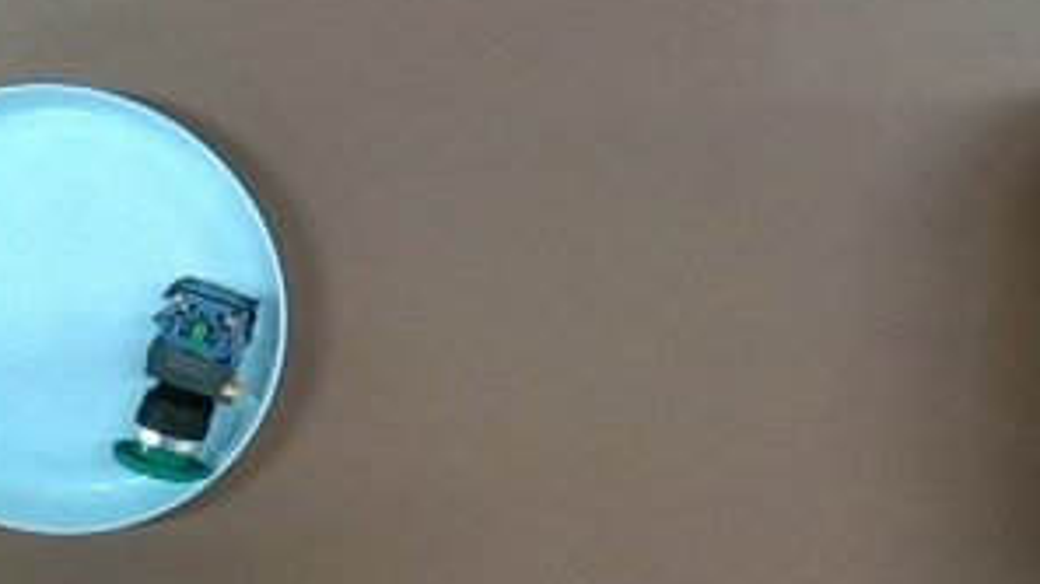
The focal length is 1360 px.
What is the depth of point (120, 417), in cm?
56.9
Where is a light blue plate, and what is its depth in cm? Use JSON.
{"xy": [8, 253], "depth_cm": 55.7}
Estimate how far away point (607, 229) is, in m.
0.567
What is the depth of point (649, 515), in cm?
58.6
